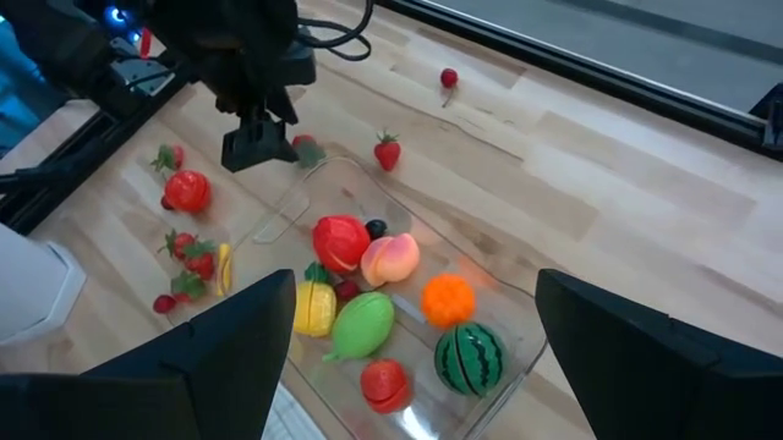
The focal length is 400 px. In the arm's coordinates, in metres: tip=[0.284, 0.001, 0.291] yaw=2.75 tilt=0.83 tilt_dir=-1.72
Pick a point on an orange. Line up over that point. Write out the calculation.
Orange: pixel (449, 297)
Where the gripper would land: (477, 364)
Offset right in the image ≈ -0.022 m
Offset up in the image ≈ 0.060 m
Image right, in the arm's axes = (cos(yaw), sin(yaw)) = (cos(2.75), sin(2.75)) = (-0.924, 0.382)
Image up, in the arm's axes = (-sin(yaw), cos(yaw)) = (-0.382, -0.924)
Move = offset right × image right + offset up × image up = -0.022 × (-0.924, 0.382) + 0.060 × (-0.382, -0.924) = (-0.003, -0.064) m
New position = tip + move = (0.284, 0.001) + (-0.003, -0.064) = (0.281, -0.063) m
Length of the move = √((-0.003)² + (-0.064)²) = 0.064 m
Lined up to begin with (within 0.02 m)? 0.064 ≥ 0.02, so no
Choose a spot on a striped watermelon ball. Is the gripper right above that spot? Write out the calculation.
Striped watermelon ball: pixel (469, 350)
Where the gripper would land: (477, 364)
Offset right in the image ≈ -0.006 m
Offset up in the image ≈ 0.012 m
Image right, in the arm's axes = (cos(yaw), sin(yaw)) = (cos(2.75), sin(2.75)) = (-0.924, 0.382)
Image up, in the arm's axes = (-sin(yaw), cos(yaw)) = (-0.382, -0.924)
Move = offset right × image right + offset up × image up = -0.006 × (-0.924, 0.382) + 0.012 × (-0.382, -0.924) = (0.001, -0.013) m
New position = tip + move = (0.284, 0.001) + (0.001, -0.013) = (0.285, -0.012) m
Length of the move = √(0.001² + (-0.013)²) = 0.013 m
Lined up (within 0.02 m)? 0.013 < 0.02, so yes
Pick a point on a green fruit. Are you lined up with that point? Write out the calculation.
Green fruit: pixel (365, 318)
Where the gripper would land: (477, 364)
Offset right in the image ≈ -0.102 m
Offset up in the image ≈ 0.045 m
Image right, in the arm's axes = (cos(yaw), sin(yaw)) = (cos(2.75), sin(2.75)) = (-0.924, 0.382)
Image up, in the arm's axes = (-sin(yaw), cos(yaw)) = (-0.382, -0.924)
Move = offset right × image right + offset up × image up = -0.102 × (-0.924, 0.382) + 0.045 × (-0.382, -0.924) = (0.077, -0.081) m
New position = tip + move = (0.284, 0.001) + (0.077, -0.081) = (0.361, -0.080) m
Length of the move = √(0.077² + (-0.081)²) = 0.112 m
Lined up (within 0.02 m)? 0.112 ≥ 0.02, so no
